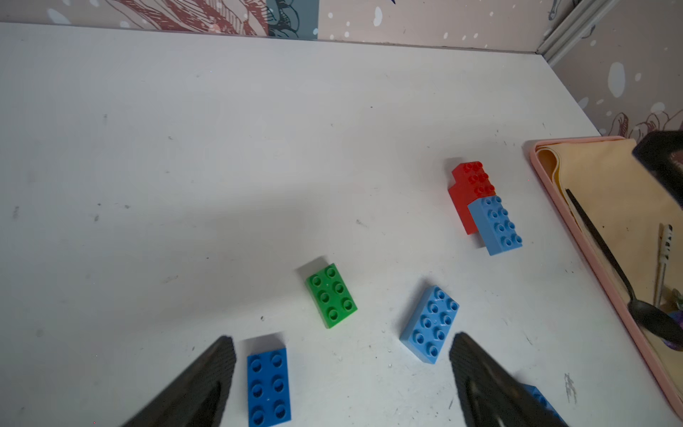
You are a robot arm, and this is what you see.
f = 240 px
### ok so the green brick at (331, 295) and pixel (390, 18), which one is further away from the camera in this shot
Pixel (390, 18)

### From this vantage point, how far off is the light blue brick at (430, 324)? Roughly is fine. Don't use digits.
Twenty-three centimetres

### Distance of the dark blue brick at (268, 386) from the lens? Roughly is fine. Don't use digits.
Nineteen centimetres

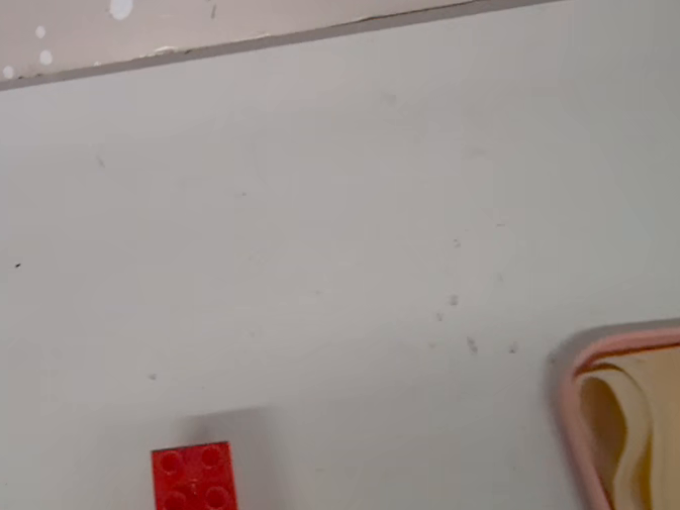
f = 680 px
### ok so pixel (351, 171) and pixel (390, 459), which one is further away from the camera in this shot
Pixel (351, 171)

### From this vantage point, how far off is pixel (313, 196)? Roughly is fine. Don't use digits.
Forty centimetres

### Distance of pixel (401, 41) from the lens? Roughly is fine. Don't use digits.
Forty-eight centimetres

